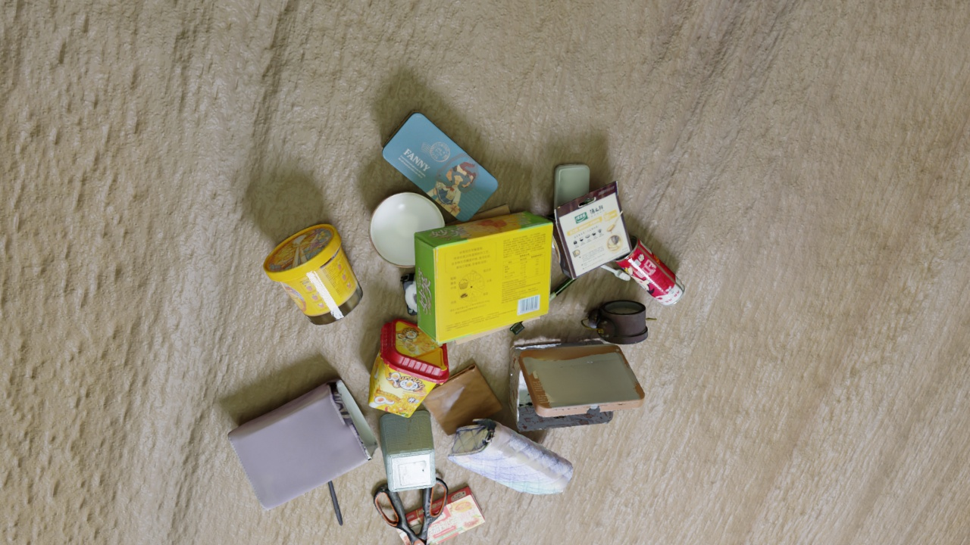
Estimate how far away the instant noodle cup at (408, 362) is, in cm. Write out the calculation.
Endpoints: (407, 320), (407, 418)
Physical size: about 15.8 cm
Size in the image = 418 - 320 = 98 px
Focal length: about 700 px
Distance from the camera = focal length * physical size / size in the image = 700 * 15.8 / 98 = 112.9 cm
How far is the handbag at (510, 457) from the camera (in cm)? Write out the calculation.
Endpoints: (455, 433), (567, 484)
Physical size: about 21.4 cm
Size in the image = sqrt((567 - 455)^2 + (484 - 433)^2) = 123 px
Distance from the camera = focal length * physical size / size in the image = 700 * 21.4 / 123 = 121.8 cm
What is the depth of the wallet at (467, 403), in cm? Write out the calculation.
Endpoints: (434, 418), (488, 383)
Physical size: about 11.2 cm
Size in the image = sqrt((488 - 434)^2 + (418 - 383)^2) = 64 px
Distance from the camera = focal length * physical size / size in the image = 700 * 11.2 / 64 = 122.5 cm
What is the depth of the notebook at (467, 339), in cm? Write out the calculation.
Endpoints: (499, 206), (479, 338)
Physical size: about 22.0 cm
Size in the image = sqrt((499 - 479)^2 + (338 - 206)^2) = 134 px
Distance from the camera = focal length * physical size / size in the image = 700 * 22.0 / 134 = 114.9 cm
